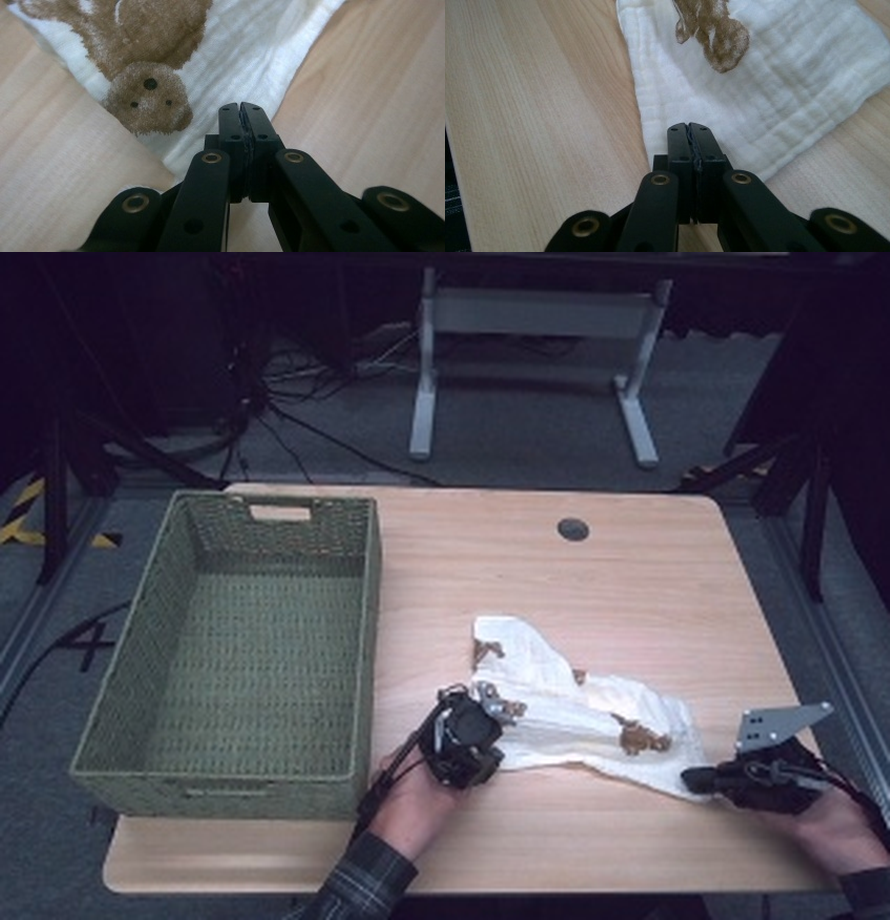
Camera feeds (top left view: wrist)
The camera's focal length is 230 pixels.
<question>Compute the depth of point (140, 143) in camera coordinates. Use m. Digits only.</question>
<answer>0.104</answer>
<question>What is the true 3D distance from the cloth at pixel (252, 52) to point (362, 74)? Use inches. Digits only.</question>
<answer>2.6</answer>
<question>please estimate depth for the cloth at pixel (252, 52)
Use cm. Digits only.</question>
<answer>11.4</answer>
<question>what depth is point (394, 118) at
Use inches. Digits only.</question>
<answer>4.9</answer>
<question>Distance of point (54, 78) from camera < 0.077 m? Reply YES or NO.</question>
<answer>NO</answer>
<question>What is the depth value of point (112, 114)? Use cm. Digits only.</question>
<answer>10.4</answer>
